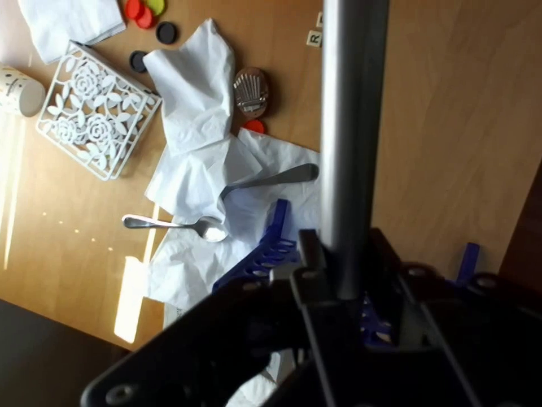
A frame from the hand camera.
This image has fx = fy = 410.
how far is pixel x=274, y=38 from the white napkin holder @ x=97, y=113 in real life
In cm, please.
~28.8 centimeters.
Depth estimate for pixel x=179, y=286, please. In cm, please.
~61.5 centimeters.
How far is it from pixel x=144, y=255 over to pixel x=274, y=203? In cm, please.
~24.4 centimeters.
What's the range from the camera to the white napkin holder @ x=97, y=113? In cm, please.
~63.1 centimeters.
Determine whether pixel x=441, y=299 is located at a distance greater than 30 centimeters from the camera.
Nope.
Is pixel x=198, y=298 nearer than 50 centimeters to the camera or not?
Nope.
